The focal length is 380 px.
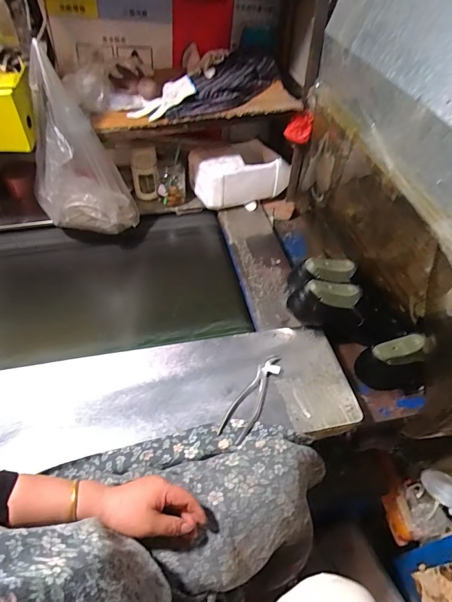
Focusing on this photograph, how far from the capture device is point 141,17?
0.901 meters

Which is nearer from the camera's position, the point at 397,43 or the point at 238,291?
the point at 397,43

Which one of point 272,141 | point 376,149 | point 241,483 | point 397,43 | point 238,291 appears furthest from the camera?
point 272,141

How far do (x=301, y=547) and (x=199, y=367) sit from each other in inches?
15.09

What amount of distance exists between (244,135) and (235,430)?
3.103ft

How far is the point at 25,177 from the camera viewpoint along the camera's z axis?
1.065m

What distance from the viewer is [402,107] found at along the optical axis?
0.634 metres

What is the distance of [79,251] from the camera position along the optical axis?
3.335ft

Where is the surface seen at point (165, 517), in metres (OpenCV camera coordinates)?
(-0.077, 0.279, 0.494)

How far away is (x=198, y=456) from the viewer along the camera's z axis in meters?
0.622

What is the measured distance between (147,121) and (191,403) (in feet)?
2.098

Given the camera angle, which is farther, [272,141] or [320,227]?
[272,141]

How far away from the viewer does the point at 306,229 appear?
3.676 ft

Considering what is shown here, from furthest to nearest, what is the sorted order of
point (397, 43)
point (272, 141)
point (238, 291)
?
point (272, 141) → point (238, 291) → point (397, 43)

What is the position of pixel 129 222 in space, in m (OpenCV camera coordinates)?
(-0.245, -0.201, 0.978)

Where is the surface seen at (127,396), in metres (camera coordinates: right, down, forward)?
(-0.178, 0.173, 0.698)

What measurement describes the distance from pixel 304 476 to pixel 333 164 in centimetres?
75.5

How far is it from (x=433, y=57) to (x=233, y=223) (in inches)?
25.29

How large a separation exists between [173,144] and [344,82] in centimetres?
51.1

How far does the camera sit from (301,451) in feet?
2.134

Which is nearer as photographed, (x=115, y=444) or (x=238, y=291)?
(x=115, y=444)

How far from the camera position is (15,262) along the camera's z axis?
1001 mm

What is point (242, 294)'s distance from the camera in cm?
89.1
